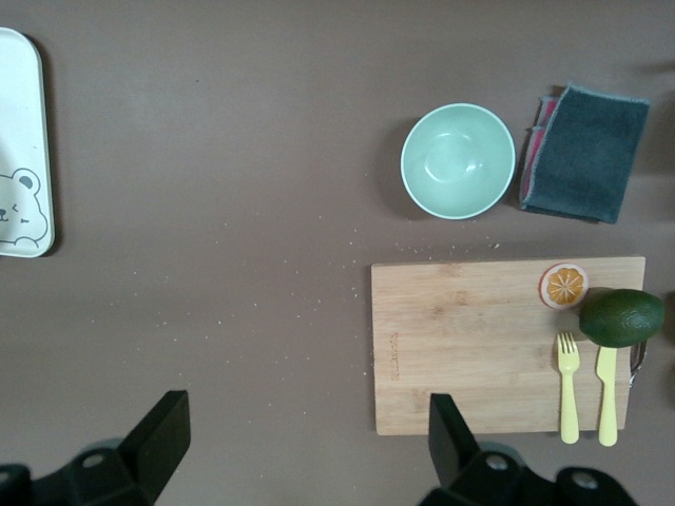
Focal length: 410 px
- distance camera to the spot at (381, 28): 448 mm
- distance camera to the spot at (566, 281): 488 mm
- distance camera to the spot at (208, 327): 537 mm
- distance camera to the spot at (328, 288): 518 mm
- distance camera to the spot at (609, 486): 93 mm
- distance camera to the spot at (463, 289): 496 mm
